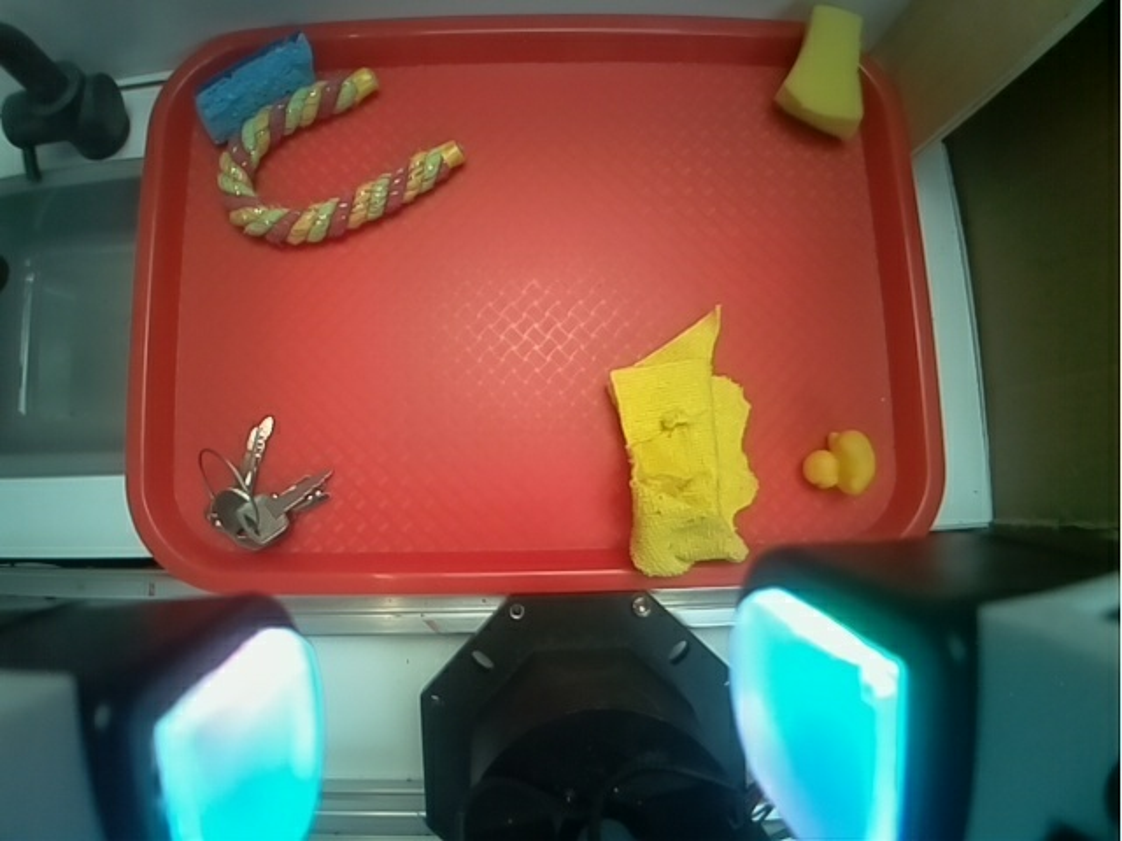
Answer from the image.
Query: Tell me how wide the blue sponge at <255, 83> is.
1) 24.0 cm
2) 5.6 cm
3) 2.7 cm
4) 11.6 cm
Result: 3
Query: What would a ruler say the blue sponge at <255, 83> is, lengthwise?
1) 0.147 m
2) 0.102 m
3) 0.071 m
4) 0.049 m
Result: 3
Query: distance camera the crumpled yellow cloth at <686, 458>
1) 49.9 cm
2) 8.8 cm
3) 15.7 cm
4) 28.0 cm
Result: 4
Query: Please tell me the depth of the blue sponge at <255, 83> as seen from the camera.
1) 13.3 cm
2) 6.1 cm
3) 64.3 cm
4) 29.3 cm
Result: 4
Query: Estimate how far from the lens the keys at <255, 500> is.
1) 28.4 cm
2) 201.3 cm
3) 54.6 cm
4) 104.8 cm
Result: 1
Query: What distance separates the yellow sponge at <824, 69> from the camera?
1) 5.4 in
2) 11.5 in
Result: 2
